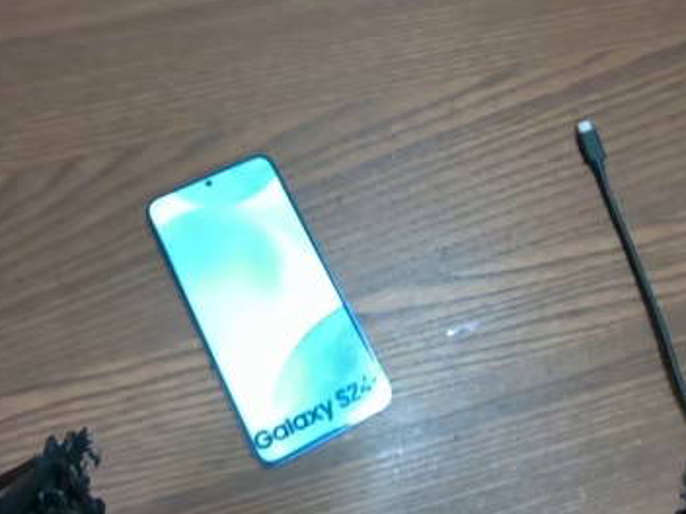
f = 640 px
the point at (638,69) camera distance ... 40 cm.
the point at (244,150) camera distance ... 38 cm.
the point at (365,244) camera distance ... 36 cm.
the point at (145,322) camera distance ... 34 cm.
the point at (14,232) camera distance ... 36 cm.
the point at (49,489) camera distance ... 9 cm.
